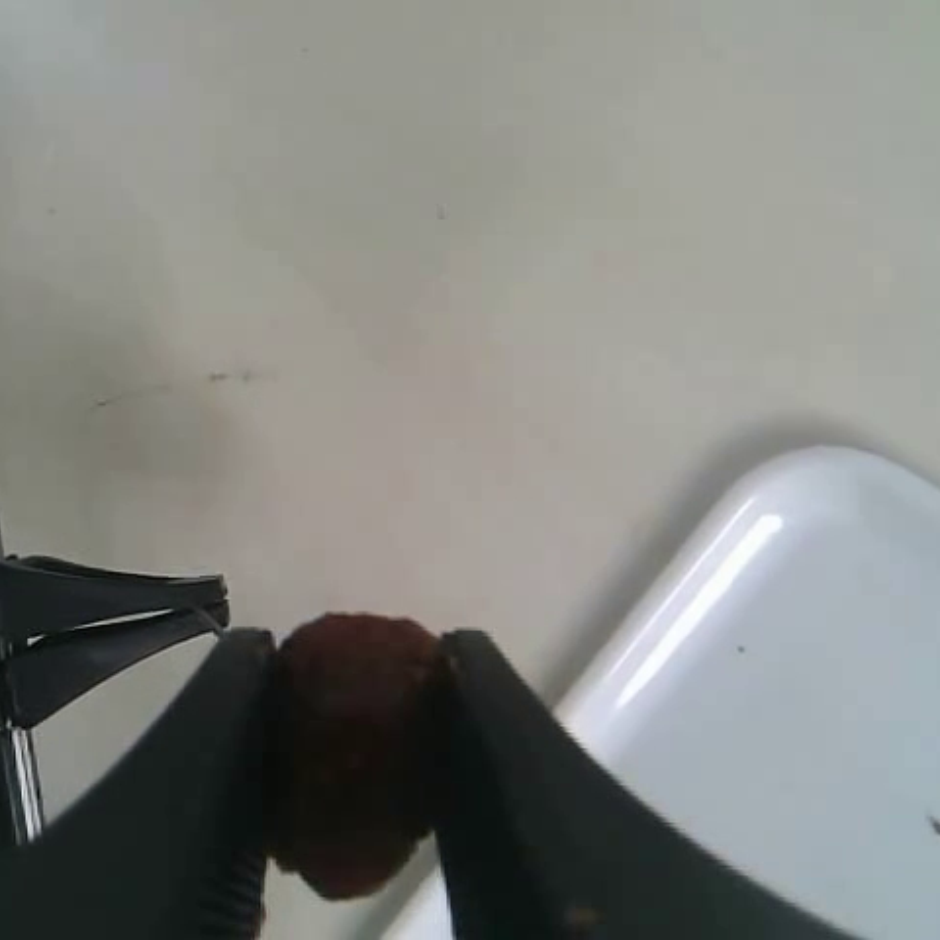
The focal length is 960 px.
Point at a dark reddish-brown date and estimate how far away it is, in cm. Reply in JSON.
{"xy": [355, 745], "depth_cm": 10.1}
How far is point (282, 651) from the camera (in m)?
0.108
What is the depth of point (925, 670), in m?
0.228
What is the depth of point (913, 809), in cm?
22.3
